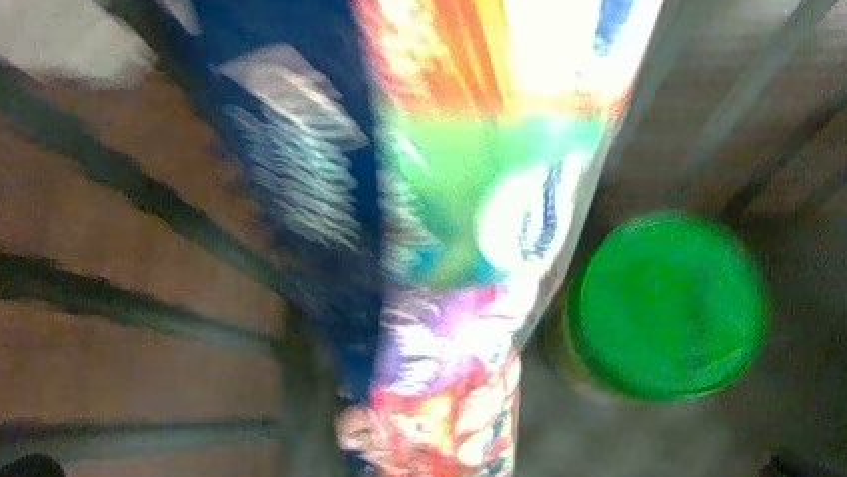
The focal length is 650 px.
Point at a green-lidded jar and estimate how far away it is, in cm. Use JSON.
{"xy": [659, 321], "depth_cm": 23.0}
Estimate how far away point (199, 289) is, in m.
0.23
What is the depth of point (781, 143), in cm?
25.8
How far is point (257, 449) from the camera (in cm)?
28.9
